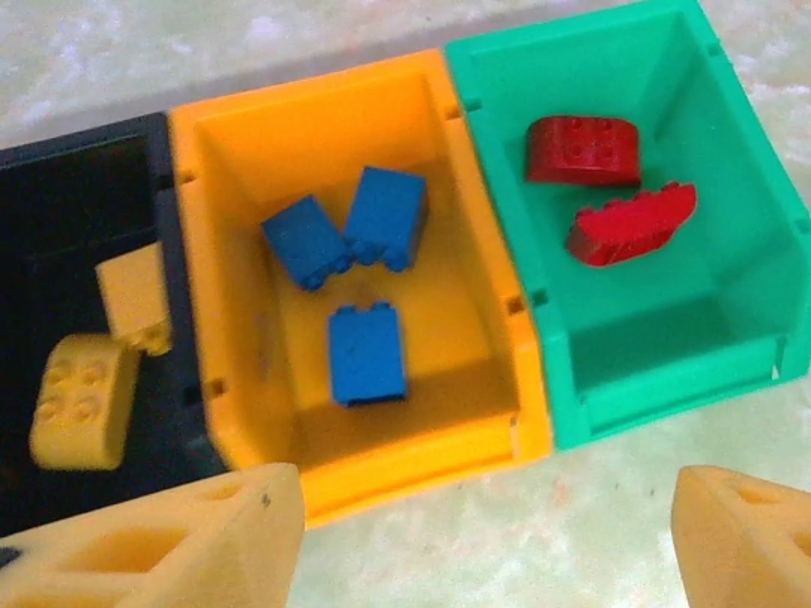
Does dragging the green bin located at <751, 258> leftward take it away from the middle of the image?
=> no
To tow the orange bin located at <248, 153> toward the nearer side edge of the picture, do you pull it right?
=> no
